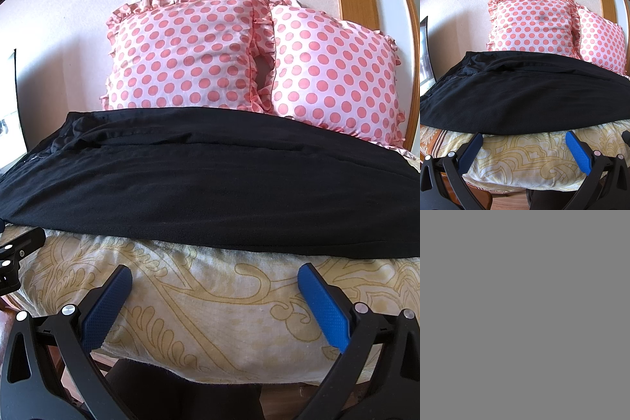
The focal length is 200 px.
So how much further back is the spot at [96, 100] than the yellow bedspread at [216, 291], then in inches? Answer in JSON.
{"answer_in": 19.1}
Does the camera see the spot at [173, 103] at a greater distance than the spot at [119, 195]? Answer in JSON.
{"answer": true}
depth of the spot at [332, 160]
I need it in inches. Answer in JSON.
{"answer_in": 9.0}
Estimate the camera's range to the spot at [361, 228]. I need it in inches. Answer in JSON.
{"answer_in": 5.0}
How far is the spot at [361, 228] located from the yellow bedspread at [216, 291] in inches? Answer in JSON.
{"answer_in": 4.9}
Distance from the spot at [278, 86] to the spot at [338, 132] in inches? Answer in JSON.
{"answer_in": 7.7}
Need depth of the spot at [338, 132] from the camera. I need it in inches. Answer in JSON.
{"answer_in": 13.6}
